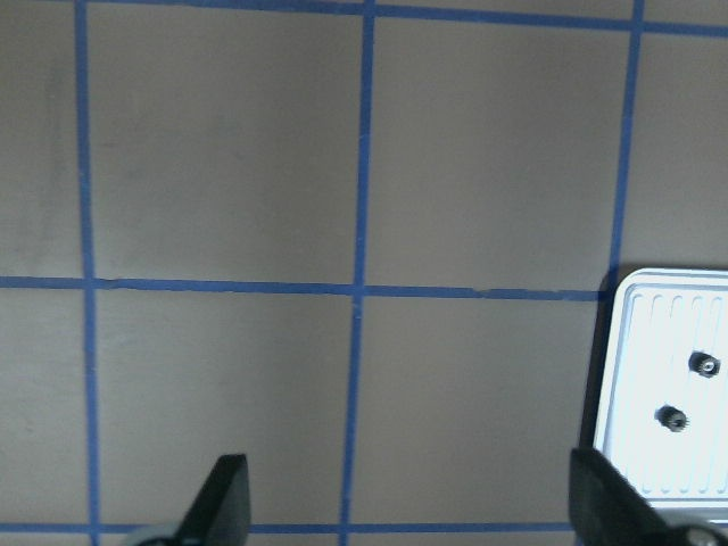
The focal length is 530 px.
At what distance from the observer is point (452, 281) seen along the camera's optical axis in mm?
490

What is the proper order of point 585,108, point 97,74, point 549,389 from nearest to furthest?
point 97,74 → point 585,108 → point 549,389

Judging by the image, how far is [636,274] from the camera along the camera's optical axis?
0.49 meters

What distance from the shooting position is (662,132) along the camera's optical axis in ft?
1.58

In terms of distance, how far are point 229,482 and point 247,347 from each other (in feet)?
1.20

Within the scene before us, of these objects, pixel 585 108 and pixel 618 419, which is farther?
pixel 618 419

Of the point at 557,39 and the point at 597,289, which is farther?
the point at 597,289

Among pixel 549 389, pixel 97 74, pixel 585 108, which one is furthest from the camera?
pixel 549 389

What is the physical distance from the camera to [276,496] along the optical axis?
51.1cm

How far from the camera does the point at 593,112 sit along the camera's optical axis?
475 millimetres

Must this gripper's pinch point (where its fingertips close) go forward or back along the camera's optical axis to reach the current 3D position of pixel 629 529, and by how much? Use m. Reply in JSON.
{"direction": "back", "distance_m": 0.049}

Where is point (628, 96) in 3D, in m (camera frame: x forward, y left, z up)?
(0.475, -0.236, 0.159)

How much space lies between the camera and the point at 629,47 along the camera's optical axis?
1.535 feet

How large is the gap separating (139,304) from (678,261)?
0.50 meters

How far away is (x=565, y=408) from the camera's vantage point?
51.7 cm

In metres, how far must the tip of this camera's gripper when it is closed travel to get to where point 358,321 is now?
0.33

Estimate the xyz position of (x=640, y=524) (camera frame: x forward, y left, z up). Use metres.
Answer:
(0.109, -0.057, -0.052)

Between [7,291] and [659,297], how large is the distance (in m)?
0.60

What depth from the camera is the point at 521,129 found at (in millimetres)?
473

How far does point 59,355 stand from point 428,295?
0.34 m

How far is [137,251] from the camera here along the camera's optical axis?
0.47 metres

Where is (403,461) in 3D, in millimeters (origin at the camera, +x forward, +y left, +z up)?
(515, -36, -183)

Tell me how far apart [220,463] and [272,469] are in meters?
0.40

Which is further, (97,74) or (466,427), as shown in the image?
(466,427)

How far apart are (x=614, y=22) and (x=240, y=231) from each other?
378 millimetres

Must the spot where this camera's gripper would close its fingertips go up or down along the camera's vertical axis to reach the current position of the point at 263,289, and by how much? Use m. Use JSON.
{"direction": "up", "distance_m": 0.043}

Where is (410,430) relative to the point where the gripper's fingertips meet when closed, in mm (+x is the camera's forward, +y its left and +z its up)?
(350, -30, -94)
